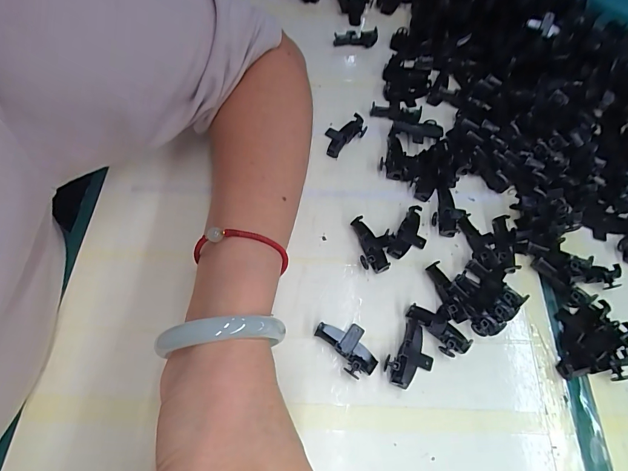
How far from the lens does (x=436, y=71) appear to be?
340mm

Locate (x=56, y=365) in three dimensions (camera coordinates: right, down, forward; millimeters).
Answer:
(-153, 77, 220)

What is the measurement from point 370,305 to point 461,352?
0.062 m

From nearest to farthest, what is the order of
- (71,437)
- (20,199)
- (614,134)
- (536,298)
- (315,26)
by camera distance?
(20,199) → (71,437) → (536,298) → (614,134) → (315,26)

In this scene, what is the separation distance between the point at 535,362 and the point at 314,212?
6.89 inches

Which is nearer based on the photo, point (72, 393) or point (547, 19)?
point (72, 393)

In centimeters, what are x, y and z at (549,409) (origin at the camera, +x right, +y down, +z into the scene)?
(14.2, 10.5, 22.3)

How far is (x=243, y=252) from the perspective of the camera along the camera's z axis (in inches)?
7.19

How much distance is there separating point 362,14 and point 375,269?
0.904 ft

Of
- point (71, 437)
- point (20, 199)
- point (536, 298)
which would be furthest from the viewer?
point (536, 298)

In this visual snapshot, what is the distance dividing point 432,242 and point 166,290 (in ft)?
0.620

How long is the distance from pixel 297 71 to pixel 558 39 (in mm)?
244

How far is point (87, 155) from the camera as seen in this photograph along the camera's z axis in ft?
0.711

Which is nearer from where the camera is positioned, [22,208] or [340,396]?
[22,208]

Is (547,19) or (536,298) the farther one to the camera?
(547,19)

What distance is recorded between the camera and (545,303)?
253 mm

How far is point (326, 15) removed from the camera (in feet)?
1.251

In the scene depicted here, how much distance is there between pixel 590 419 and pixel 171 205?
12.01 inches

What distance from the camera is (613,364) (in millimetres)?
226

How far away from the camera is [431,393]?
8.85 inches

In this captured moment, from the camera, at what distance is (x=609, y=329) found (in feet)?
0.787

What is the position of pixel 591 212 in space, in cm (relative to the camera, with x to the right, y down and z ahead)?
(21.1, -1.7, 28.1)

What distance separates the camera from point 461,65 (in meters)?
0.338
